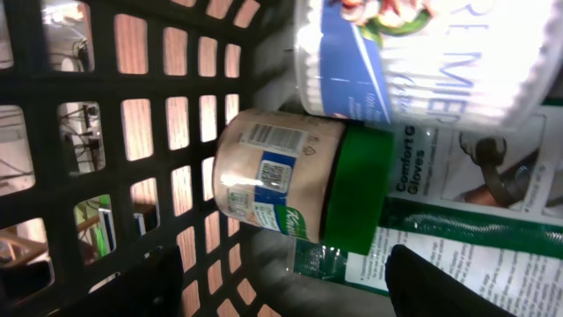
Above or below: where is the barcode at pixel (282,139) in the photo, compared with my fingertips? above
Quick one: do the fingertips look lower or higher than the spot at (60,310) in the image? higher
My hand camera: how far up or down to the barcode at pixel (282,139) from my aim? up by 2.0 cm
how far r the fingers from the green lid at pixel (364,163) 5.7 cm
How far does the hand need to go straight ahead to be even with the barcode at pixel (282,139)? 5.6 cm
